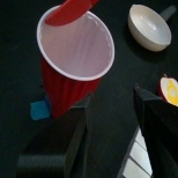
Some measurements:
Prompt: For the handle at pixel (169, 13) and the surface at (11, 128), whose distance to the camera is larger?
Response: The handle at pixel (169, 13).

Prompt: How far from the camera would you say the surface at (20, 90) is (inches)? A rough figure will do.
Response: 12 inches.

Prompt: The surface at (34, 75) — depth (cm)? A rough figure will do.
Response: 32 centimetres.

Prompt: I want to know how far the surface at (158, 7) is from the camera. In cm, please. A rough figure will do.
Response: 61 centimetres.

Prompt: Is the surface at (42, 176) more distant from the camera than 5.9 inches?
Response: No.

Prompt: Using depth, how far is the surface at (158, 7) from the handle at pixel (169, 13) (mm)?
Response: 87 millimetres.

